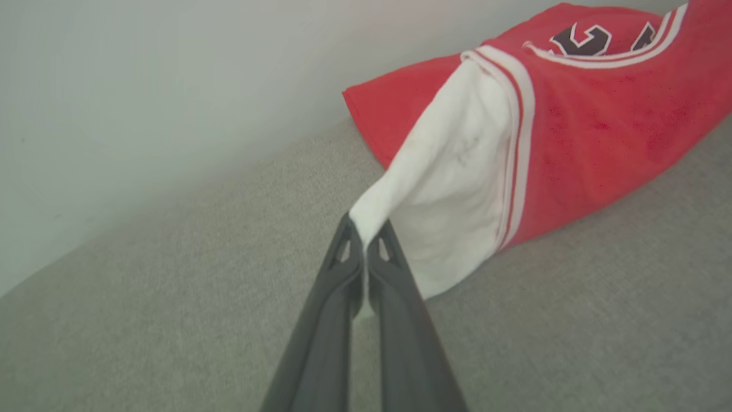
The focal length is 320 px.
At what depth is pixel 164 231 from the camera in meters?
0.272

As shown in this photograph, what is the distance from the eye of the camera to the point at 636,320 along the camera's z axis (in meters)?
0.148

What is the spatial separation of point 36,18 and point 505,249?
467 mm

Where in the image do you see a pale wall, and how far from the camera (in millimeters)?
(160, 68), 365 millimeters

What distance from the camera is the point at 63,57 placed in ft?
1.069

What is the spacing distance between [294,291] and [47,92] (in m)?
0.381

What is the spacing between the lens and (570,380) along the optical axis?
0.141 m

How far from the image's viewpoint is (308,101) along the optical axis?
45.1 centimetres

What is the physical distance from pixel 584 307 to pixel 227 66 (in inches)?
16.70

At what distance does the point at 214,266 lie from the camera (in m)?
0.231

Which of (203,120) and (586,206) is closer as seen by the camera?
(586,206)

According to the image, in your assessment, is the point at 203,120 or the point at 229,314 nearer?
the point at 229,314

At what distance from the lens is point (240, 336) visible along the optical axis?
191mm

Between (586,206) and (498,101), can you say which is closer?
(498,101)

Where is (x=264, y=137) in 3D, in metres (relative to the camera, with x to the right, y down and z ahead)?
(-0.147, -0.101, 0.466)

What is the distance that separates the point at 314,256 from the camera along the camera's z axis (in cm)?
21.5

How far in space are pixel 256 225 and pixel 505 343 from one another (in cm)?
18.5

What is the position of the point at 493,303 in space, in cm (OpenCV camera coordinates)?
(6.8, 5.2, 16.9)
